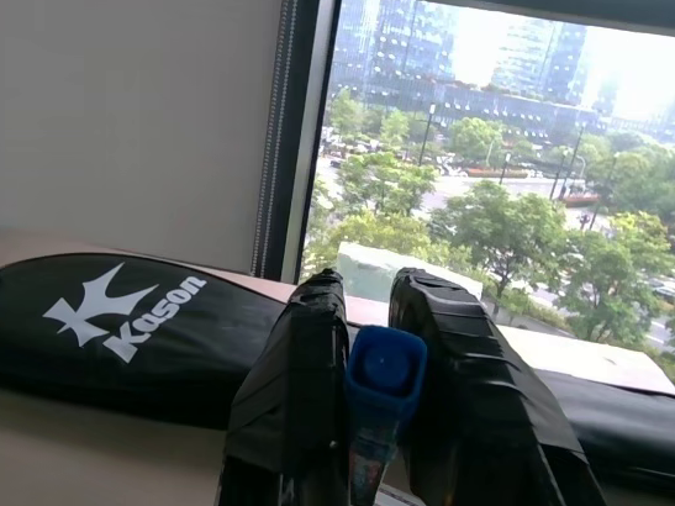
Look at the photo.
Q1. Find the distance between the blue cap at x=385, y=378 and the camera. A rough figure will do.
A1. 7 cm

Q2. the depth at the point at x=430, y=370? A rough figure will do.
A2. 7 cm

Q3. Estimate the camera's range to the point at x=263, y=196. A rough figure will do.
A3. 73 cm

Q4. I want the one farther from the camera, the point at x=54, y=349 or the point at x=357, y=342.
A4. The point at x=54, y=349

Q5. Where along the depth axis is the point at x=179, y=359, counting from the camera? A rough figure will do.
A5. 34 cm

